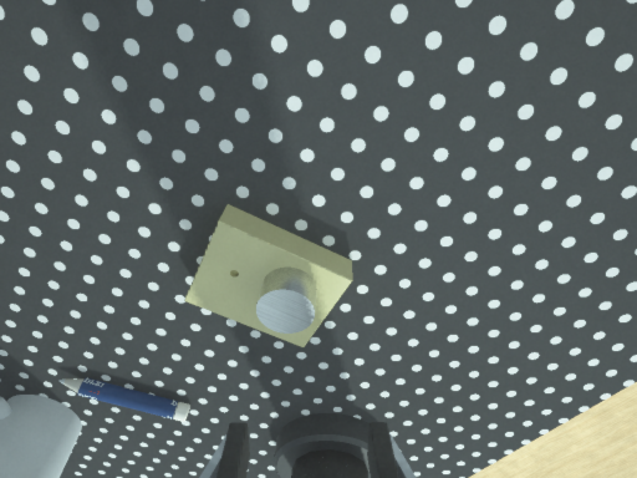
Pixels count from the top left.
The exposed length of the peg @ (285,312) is 18 millimetres.
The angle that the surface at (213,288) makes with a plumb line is 90°.
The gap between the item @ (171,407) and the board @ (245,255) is 116 millimetres.
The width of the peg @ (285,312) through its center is 30 millimetres.
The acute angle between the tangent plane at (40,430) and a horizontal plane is 84°.
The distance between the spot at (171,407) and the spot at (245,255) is 165 millimetres.
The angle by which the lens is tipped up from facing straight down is 33°.
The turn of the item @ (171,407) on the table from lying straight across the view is 20°.
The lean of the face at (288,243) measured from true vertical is 1°.
